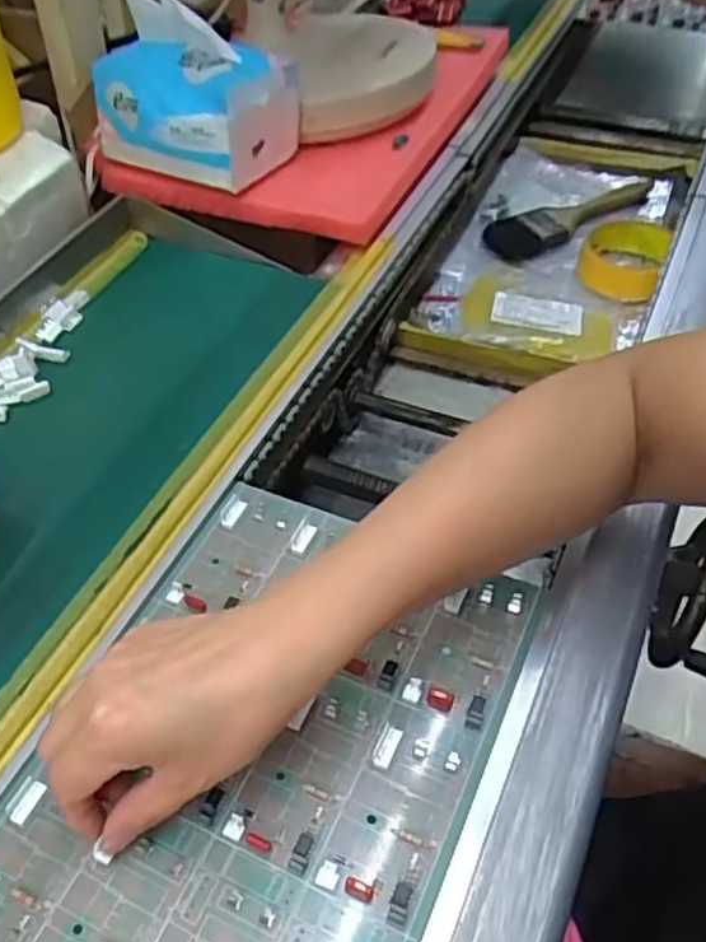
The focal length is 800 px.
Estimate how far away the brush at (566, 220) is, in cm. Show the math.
Edge pixels: (482, 242), (646, 196)
Physical size parallel to the image plane ≈ 16.5 cm
Size in pixels = sqrt((646 - 482)^2 + (242 - 196)^2) = 170 px
Distance = focal length * physical size / size in pixels = 800 * 16.5 / 170 = 77.6 cm
